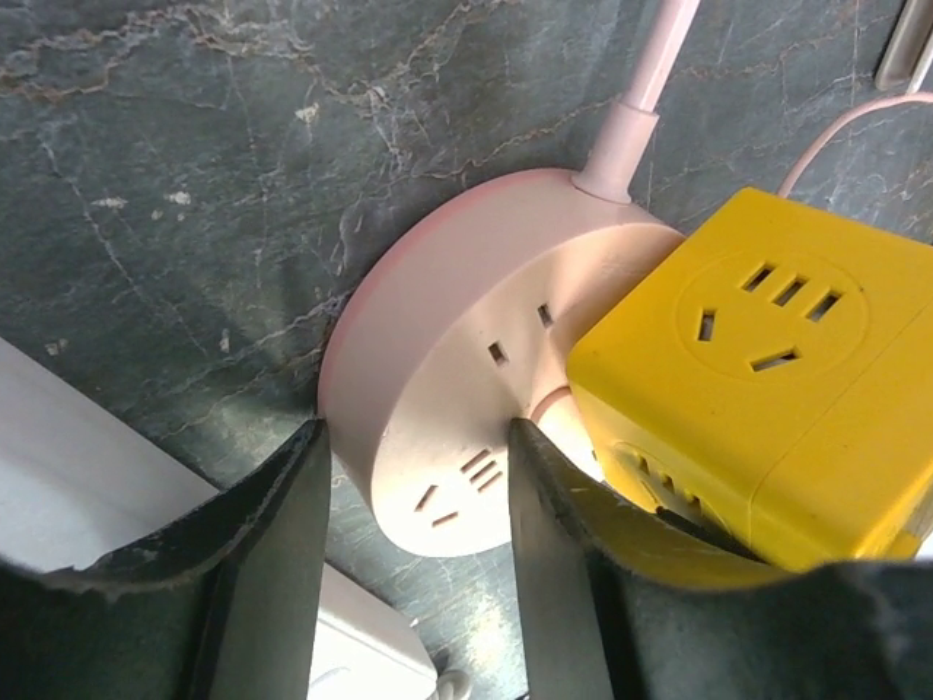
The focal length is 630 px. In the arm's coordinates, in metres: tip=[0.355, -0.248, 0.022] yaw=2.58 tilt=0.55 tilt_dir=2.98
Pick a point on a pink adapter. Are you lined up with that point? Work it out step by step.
Pink adapter: at (490, 288)
Where the gripper would land: (417, 431)
Error right in the picture ≈ 0.011 m
Error up in the picture ≈ 0.043 m
Picture right, in the arm's axes = (cos(yaw), sin(yaw)) = (cos(2.58), sin(2.58)) = (-0.846, 0.533)
Picture up, in the arm's axes = (-sin(yaw), cos(yaw)) = (-0.533, -0.846)
Move = error right × picture right + error up × picture up = 0.011 × (-0.846, 0.533) + 0.043 × (-0.533, -0.846) = (-0.032, -0.031) m
Goal = tip + move = (0.355, -0.248) + (-0.032, -0.031) = (0.323, -0.279) m
Distance to move = √((-0.032)² + (-0.031)²) = 0.045 m
Lined up (within 0.02 m)? 0.045 ≥ 0.02, so no
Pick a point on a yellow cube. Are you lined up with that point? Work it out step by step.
Yellow cube: at (803, 372)
Where the gripper would land: (417, 431)
Error right in the picture ≈ 0.045 m
Error up in the picture ≈ 0.039 m
Picture right, in the arm's axes = (cos(yaw), sin(yaw)) = (cos(2.58), sin(2.58)) = (-0.846, 0.533)
Picture up, in the arm's axes = (-sin(yaw), cos(yaw)) = (-0.533, -0.846)
Move = error right × picture right + error up × picture up = 0.045 × (-0.846, 0.533) + 0.039 × (-0.533, -0.846) = (-0.059, -0.009) m
Goal = tip + move = (0.355, -0.248) + (-0.059, -0.009) = (0.296, -0.257) m
Distance to move = √((-0.059)² + (-0.009)²) = 0.060 m
Lined up (within 0.02 m)? 0.060 ≥ 0.02, so no
